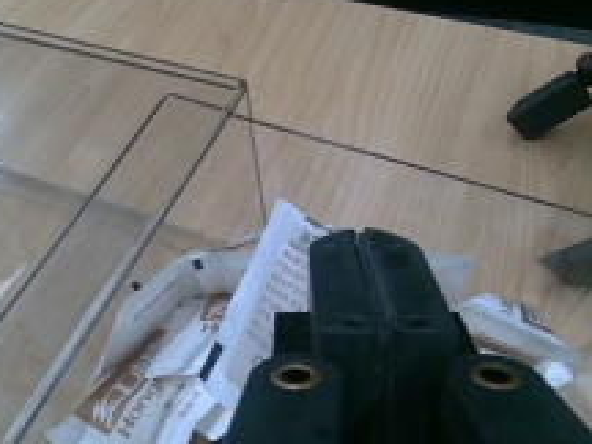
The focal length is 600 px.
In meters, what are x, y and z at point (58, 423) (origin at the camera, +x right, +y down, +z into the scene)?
(-0.081, 0.069, 0.200)

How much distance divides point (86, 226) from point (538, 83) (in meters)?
0.29

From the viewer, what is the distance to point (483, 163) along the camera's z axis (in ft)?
1.07

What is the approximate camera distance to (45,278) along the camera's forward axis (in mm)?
167

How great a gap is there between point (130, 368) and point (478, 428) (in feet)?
0.55

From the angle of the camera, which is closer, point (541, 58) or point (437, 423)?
point (437, 423)

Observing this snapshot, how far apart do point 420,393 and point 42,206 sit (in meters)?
0.29

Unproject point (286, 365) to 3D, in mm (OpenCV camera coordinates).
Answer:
(-1, 18, 73)

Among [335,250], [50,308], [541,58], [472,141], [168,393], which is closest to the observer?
[335,250]

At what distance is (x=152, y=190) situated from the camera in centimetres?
18.6

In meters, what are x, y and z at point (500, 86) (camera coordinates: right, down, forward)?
(0.123, -0.082, 0.362)

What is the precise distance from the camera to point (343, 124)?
1.140 feet

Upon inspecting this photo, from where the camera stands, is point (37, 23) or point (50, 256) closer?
point (50, 256)

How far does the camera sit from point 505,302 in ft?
0.66

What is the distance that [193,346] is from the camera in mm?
207

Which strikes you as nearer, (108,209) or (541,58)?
(108,209)

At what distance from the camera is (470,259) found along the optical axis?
207mm

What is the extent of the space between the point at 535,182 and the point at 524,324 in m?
0.15

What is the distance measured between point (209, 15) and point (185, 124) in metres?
0.24

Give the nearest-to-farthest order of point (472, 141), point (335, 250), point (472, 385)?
point (472, 385)
point (335, 250)
point (472, 141)

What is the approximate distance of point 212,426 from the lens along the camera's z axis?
18.6cm

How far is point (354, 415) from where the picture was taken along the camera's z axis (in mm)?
79

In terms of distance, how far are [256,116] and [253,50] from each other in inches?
2.36
